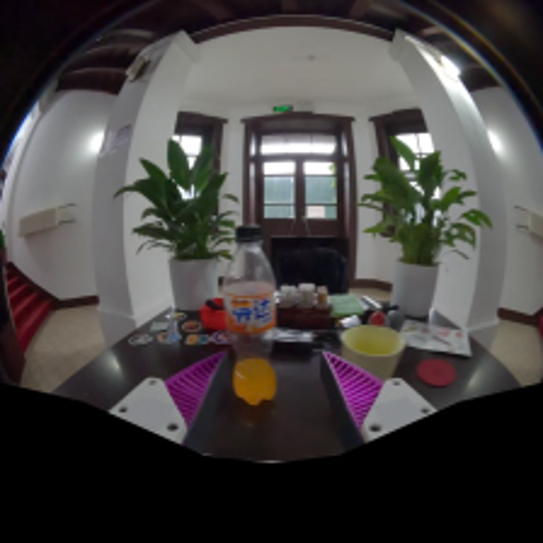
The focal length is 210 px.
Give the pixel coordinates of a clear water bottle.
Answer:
(250,284)

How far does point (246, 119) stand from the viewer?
2858 mm

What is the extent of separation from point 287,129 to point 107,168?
3164 mm

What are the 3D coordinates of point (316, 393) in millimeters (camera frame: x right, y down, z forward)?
(67, 190, 280)

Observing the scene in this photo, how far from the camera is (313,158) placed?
316.6 cm

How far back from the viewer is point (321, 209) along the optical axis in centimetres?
332.7

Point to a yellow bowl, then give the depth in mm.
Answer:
(374,345), 294 mm

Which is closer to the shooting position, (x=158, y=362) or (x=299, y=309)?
(x=158, y=362)

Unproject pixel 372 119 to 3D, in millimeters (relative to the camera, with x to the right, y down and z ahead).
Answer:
(1637, -2479, 2513)

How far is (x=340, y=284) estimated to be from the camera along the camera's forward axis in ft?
3.126

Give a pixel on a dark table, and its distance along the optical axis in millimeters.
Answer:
[279,418], 234 millimeters

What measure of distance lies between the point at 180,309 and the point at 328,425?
53.2 cm

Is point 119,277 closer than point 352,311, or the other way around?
point 352,311

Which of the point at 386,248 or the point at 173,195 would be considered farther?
the point at 386,248

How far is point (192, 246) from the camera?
1.925ft

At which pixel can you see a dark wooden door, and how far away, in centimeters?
(301, 183), 328.6 centimeters

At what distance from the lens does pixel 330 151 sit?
3.115 meters

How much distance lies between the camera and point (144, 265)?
1.107m

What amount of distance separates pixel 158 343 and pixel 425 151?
11.872ft

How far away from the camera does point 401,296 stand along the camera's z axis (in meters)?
0.538

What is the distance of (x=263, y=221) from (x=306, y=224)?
734mm
